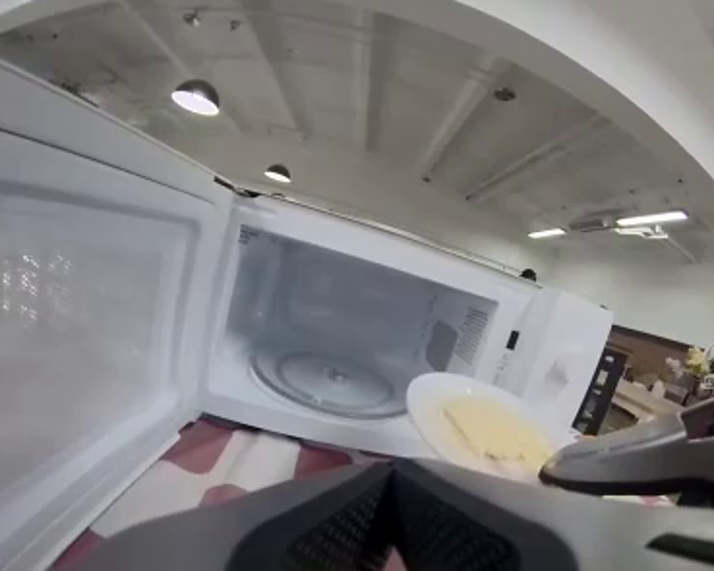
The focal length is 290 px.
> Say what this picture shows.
A gripper holds a white plate of pale yellow food in front of an open white microwave.
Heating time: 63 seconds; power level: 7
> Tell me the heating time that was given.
The heating time is 63 seconds.
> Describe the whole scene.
A white microwave stands with its door open to the left, showing an empty glass turntable inside. In front of it, a gripper holds a white plate with pale yellow food, above a red and white patterned cloth. Behind is a large room with a beamed pale ceiling, hanging lamps and strip lights.
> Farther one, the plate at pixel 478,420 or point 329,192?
point 329,192
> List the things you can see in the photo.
Microwave, turntable, plate of yellow food, checked cloth, gripper, ceiling lights
